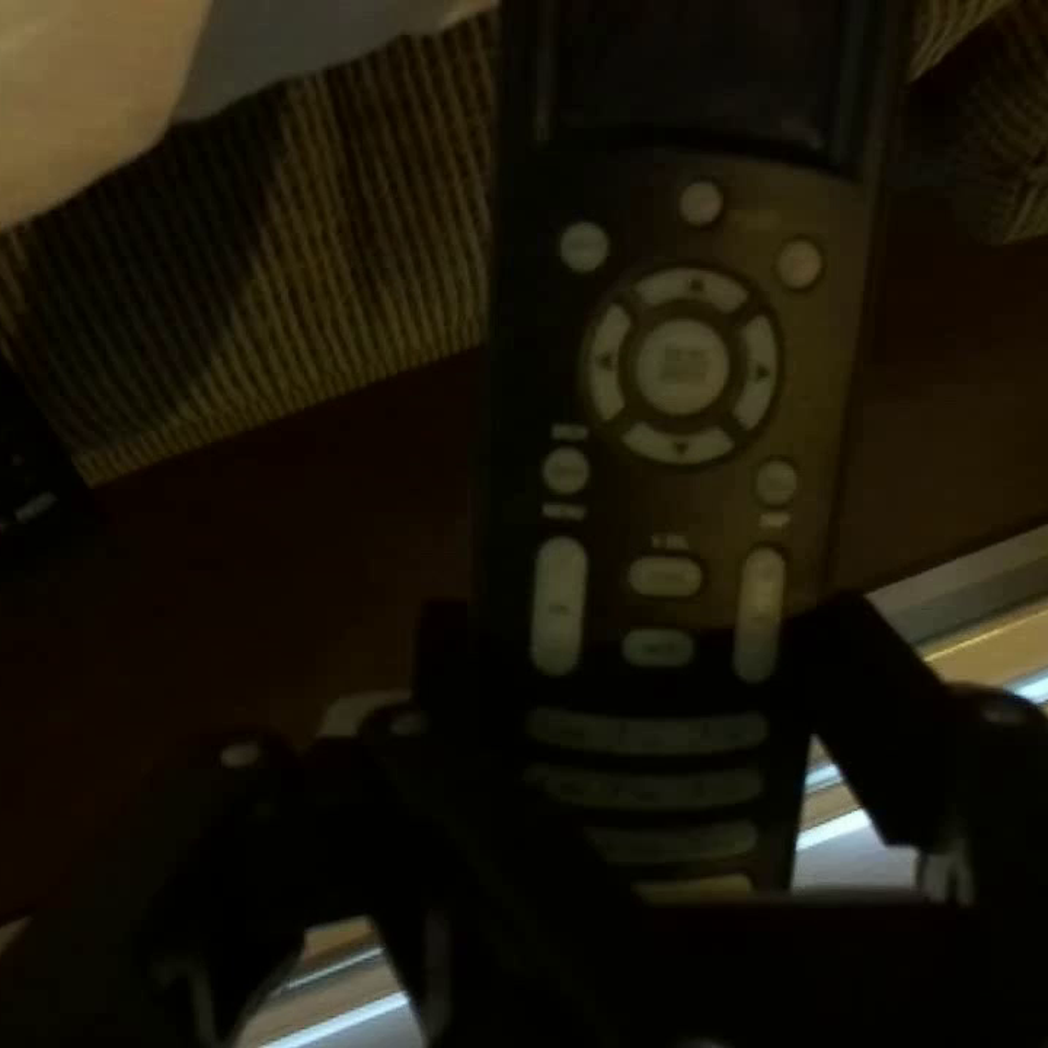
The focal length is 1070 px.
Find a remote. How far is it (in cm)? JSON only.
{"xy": [699, 111], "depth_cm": 12.2}
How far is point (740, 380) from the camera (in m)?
0.13
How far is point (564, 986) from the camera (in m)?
0.08
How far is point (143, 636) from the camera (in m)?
0.52
